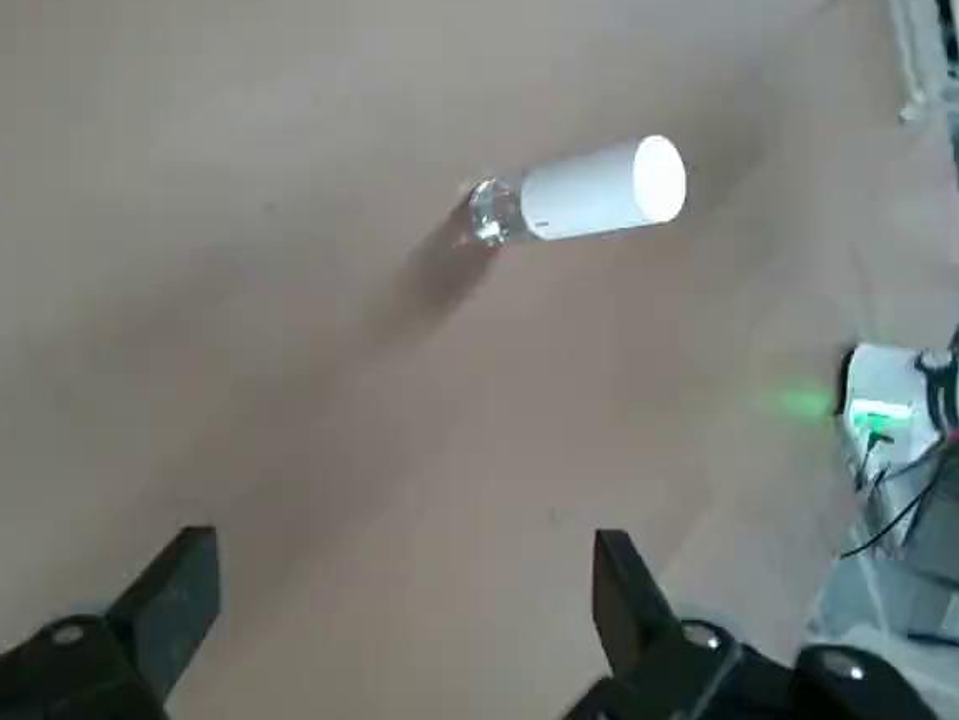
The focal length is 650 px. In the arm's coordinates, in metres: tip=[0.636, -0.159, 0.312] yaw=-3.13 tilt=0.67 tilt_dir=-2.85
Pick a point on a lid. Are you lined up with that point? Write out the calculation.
Lid: at (662, 180)
Going straight down, the gripper lands at: (140, 428)
Error right in the picture ≈ 0.293 m
Error up in the picture ≈ 0.165 m
Picture right, in the arm's axes = (cos(yaw), sin(yaw)) = (cos(-3.13), sin(-3.13)) = (-1.000, -0.012)
Picture up, in the arm's axes = (-sin(yaw), cos(yaw)) = (0.012, -1.000)
Move = error right * picture right + error up * picture up = 0.293 * (-1.000, -0.012) + 0.165 * (0.012, -1.000) = (-0.291, -0.169) m
Target = tip + move = (0.636, -0.159) + (-0.291, -0.169) = (0.345, -0.328) m
Length of the move = sqrt((-0.291)^2 + (-0.169)^2) = 0.337 m
Lined up (within 0.02 m)? 0.337 >= 0.02, so no
